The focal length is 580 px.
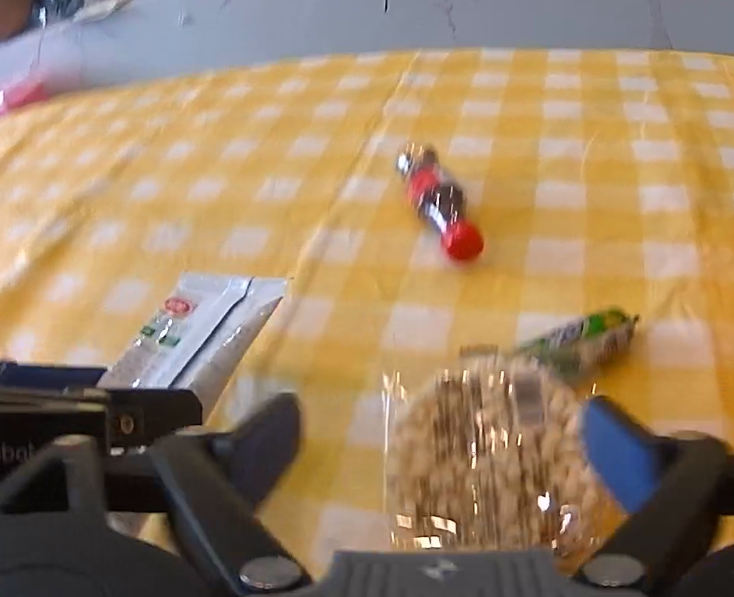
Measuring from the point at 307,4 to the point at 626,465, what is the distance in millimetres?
1637

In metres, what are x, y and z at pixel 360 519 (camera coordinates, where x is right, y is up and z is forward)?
(-0.004, -0.087, 0.219)

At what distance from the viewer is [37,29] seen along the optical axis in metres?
1.819

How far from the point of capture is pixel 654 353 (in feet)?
0.796

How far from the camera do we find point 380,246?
0.334m

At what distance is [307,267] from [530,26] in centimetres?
133.8

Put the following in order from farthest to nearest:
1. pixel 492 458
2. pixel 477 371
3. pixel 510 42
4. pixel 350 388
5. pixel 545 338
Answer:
pixel 510 42, pixel 350 388, pixel 545 338, pixel 477 371, pixel 492 458

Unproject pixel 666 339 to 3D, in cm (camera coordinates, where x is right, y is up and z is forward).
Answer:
(13.8, -2.1, 24.6)

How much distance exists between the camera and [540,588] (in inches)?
2.14

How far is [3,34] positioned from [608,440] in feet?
8.425

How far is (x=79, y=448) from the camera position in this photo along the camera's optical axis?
0.086 m

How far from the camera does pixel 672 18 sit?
4.068 feet

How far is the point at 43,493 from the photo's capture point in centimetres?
7.7

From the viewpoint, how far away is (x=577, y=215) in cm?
31.9

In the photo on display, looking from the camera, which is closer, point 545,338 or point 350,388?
point 545,338

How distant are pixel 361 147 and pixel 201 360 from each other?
251 millimetres

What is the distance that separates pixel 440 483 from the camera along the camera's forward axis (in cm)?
18.0

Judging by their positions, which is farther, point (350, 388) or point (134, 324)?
point (134, 324)

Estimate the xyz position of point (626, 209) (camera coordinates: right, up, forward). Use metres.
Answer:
(0.151, 0.051, 0.315)

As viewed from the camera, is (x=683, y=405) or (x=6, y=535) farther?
(x=683, y=405)

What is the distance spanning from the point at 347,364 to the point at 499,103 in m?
0.264

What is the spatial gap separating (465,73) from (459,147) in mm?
127

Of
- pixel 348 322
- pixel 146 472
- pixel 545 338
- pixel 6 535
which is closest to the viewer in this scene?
pixel 6 535
